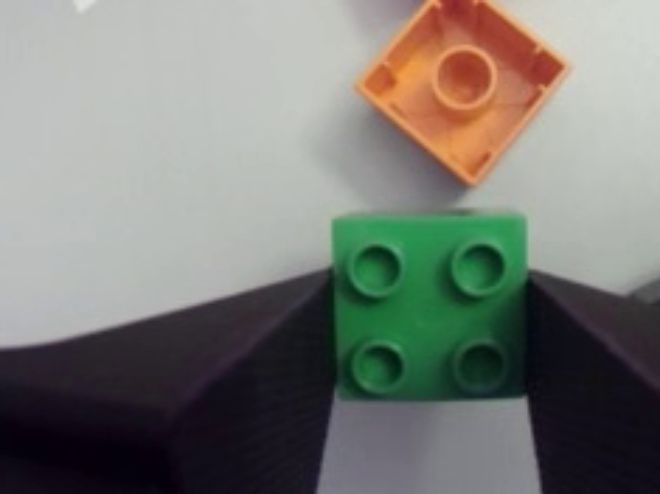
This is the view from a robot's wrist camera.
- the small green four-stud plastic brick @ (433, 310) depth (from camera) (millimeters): 99
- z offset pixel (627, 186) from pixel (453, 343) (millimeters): 34
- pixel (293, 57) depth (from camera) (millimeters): 149
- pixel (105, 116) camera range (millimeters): 162
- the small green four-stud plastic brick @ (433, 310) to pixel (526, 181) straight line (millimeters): 55
